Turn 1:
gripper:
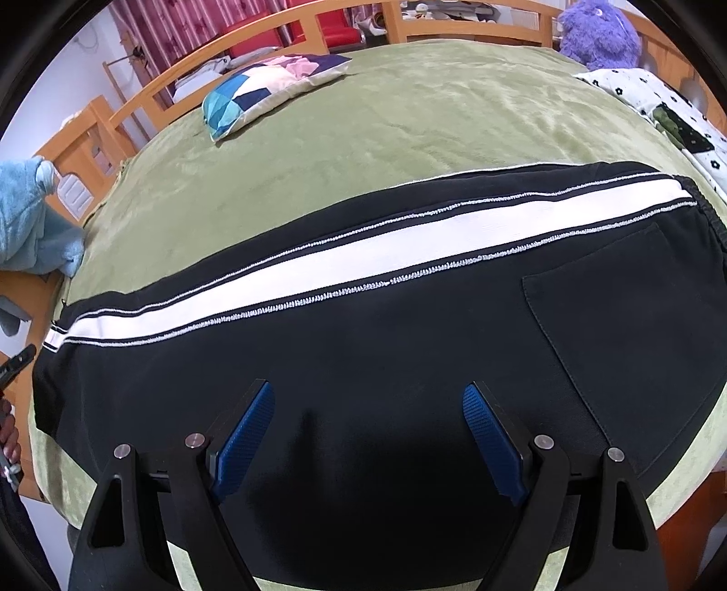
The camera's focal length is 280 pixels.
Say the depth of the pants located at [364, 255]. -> 189 mm
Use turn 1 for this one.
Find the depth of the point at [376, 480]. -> 122 mm
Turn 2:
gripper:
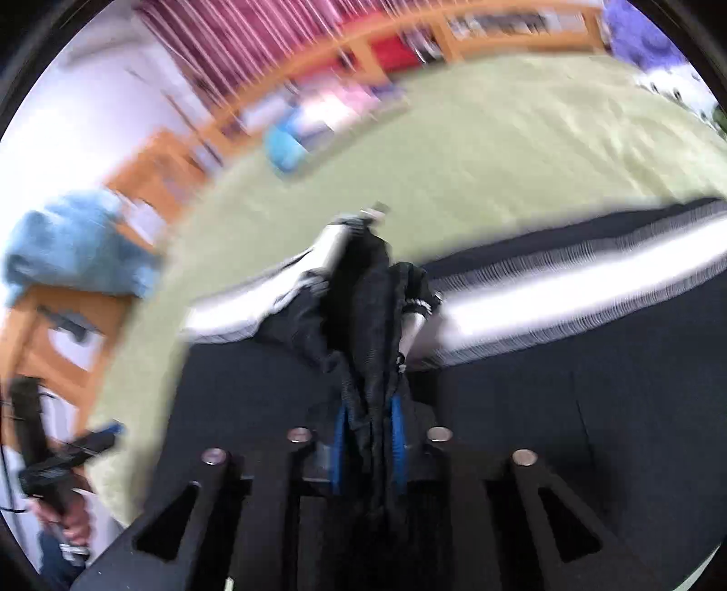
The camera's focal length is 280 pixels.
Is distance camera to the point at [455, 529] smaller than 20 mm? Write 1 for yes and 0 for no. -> 0
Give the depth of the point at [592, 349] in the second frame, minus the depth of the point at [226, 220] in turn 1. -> -162 mm
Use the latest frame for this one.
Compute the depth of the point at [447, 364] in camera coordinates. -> 167 mm
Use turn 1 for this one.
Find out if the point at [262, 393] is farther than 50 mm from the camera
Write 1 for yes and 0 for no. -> 1
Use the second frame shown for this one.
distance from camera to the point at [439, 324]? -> 177 mm
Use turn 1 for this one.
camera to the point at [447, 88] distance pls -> 380 mm
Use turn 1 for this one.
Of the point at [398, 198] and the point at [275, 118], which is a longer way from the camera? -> the point at [275, 118]
